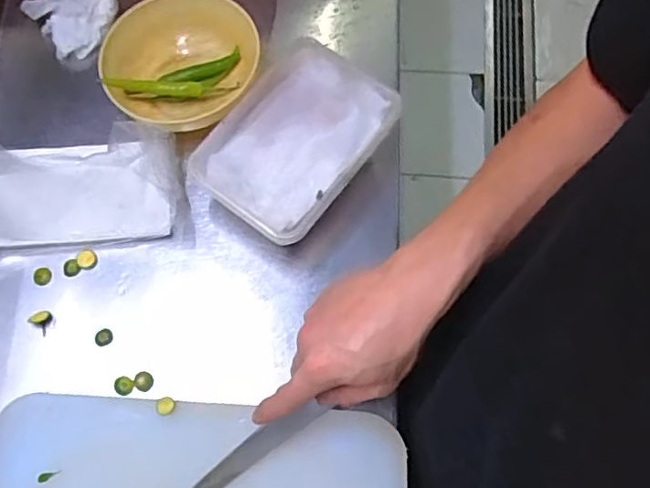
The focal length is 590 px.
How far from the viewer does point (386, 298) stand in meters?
0.393

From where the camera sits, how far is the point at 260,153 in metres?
0.532

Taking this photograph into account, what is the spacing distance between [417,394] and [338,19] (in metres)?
0.407

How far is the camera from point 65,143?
58.5cm

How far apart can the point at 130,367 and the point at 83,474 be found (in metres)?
0.101

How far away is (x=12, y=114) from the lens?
22.74 inches

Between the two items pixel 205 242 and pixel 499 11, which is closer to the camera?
pixel 205 242

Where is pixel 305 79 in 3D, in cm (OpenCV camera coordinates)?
(-2.0, -14.8, 55.0)

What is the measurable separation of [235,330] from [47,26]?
368mm

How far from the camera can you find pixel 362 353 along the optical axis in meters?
0.385

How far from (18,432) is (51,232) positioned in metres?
0.179

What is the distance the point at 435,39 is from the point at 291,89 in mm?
1281

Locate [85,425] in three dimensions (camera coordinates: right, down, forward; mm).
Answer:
(-198, 150, 457)

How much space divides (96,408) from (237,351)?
0.131 metres

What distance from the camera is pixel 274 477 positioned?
0.458 m

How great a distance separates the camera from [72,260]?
0.540 meters

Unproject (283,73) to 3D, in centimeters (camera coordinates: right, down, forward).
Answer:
(-3.9, -15.2, 54.8)

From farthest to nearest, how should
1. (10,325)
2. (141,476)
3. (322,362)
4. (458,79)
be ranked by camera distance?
(458,79), (10,325), (141,476), (322,362)

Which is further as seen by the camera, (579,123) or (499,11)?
(499,11)

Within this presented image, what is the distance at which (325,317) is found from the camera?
40.5cm

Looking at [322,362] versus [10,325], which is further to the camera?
[10,325]

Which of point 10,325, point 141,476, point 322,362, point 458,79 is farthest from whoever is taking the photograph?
point 458,79

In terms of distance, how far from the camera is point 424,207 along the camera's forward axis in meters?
1.475
